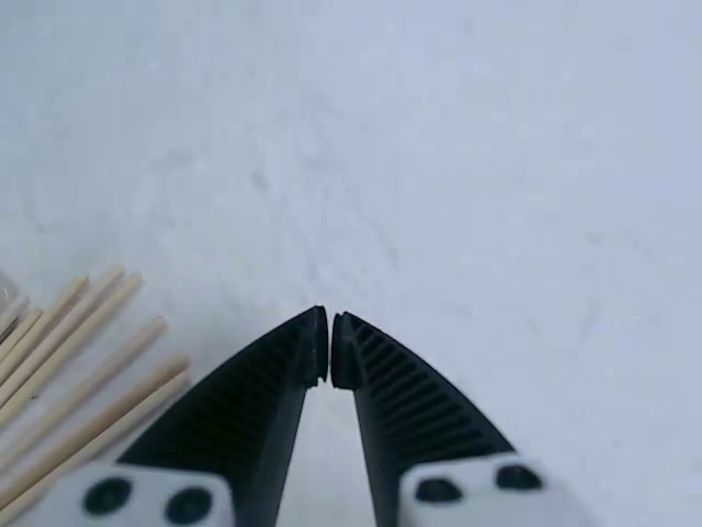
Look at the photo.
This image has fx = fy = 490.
Prompt: Judging by depth only, is the spot at pixel (260, 349) nearer to the viewer than the spot at pixel (216, 455)? True or false?
Response: false

Prompt: Tell me the distance between the spot at pixel (216, 455) and the spot at pixel (396, 100). Round it. Say it as you would aloud.
Response: eighteen centimetres

Prompt: Camera distance of the spot at pixel (178, 101)? Round it. Say it as you would aloud.
Response: twenty-four centimetres

Prompt: So how far away from us is the spot at pixel (396, 100) in this picture? Round it. Say it as you would aloud.
Response: twenty-three centimetres

Prompt: What distance separates the spot at pixel (137, 408) from the camera? Round it. Say it as you would aloud.
Response: twenty-one centimetres

Prompt: If I'm looking through this camera, how far away is the spot at pixel (156, 377)? Round it. Say it as you would aloud.
Response: twenty-one centimetres

Prompt: i need the depth for the spot at pixel (488, 282)
Round it. Say it as you would aloud.
Response: twenty-one centimetres

Prompt: Please give distance of the spot at pixel (156, 377) from the spot at pixel (178, 101). Round it. Say it as you would aloud.
Response: thirteen centimetres

